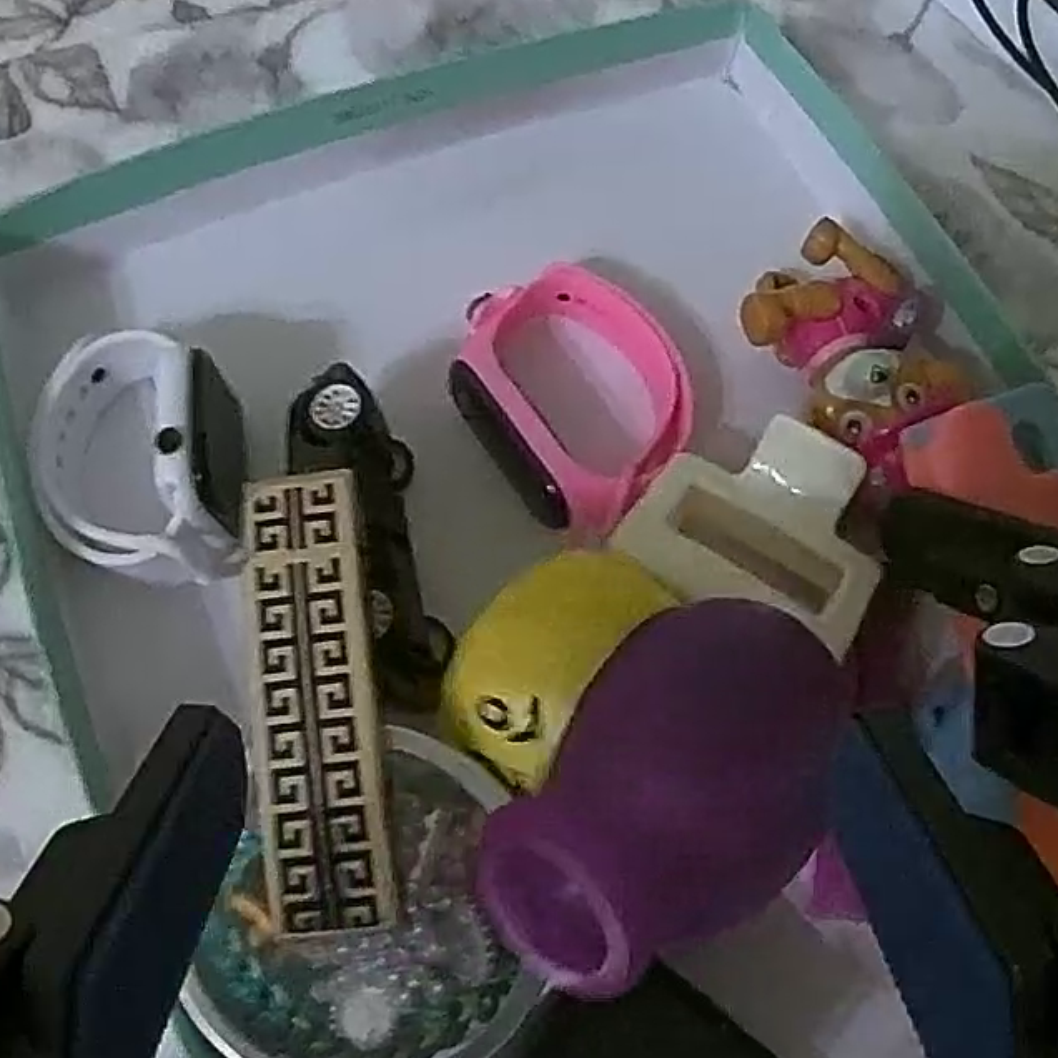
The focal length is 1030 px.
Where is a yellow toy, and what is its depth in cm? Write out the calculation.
Location: (536, 647)
Edge pixels: (467, 752), (620, 555)
Apparent span = √((620 − 467)² + (752 − 555)²) = 249 px
Real span ≈ 4.5 cm
Distance = focal length × real span / apparent span = 1030 × 4.5 / 249 = 18.6 cm
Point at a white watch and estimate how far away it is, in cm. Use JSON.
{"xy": [120, 464], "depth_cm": 22.6}
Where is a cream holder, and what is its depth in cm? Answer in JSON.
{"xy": [752, 548], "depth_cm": 20.1}
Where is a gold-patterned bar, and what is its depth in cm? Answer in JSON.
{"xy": [315, 697], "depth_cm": 15.9}
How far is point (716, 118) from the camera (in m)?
0.292
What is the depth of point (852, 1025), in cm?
18.2
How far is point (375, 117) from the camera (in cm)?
25.9
